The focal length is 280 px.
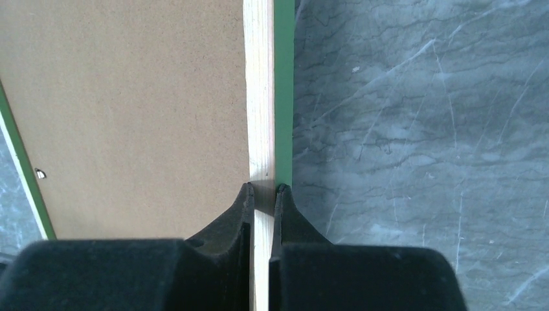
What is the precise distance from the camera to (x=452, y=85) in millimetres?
169

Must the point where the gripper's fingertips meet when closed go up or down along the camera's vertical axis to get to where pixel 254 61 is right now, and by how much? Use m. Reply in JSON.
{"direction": "up", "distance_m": 0.063}

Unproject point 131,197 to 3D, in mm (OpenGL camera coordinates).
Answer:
(-140, -41, -264)

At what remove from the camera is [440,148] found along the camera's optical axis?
18.4 cm

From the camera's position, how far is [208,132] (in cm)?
19.8

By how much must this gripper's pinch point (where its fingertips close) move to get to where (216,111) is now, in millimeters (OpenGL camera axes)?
(-37, 47, -40)

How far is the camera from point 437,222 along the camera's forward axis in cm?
20.1

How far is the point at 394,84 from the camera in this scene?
179 mm

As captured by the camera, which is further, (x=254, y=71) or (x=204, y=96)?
(x=204, y=96)

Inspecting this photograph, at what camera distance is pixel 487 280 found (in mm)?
204

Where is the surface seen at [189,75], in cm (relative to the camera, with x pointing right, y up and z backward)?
(-6.1, 5.3, -19.0)

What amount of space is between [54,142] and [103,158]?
0.07 m

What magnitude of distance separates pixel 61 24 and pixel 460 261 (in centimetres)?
36.2

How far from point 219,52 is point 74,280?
0.17 m

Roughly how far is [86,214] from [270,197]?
0.945ft

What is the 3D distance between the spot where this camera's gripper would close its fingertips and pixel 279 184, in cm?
0.7

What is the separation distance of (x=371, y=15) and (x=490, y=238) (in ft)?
0.56

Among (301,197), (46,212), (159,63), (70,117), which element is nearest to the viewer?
(159,63)

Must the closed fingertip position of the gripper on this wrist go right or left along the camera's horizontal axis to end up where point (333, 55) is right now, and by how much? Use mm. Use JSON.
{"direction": "right", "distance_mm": 41}

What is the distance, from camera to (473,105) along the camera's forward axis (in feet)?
0.56

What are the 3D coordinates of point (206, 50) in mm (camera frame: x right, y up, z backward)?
(-47, 66, -179)

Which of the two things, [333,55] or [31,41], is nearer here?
[333,55]

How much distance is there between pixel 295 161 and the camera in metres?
0.22

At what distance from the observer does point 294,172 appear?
0.22 m

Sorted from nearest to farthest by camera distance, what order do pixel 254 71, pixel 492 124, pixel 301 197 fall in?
1. pixel 254 71
2. pixel 492 124
3. pixel 301 197

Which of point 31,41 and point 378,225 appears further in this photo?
point 31,41
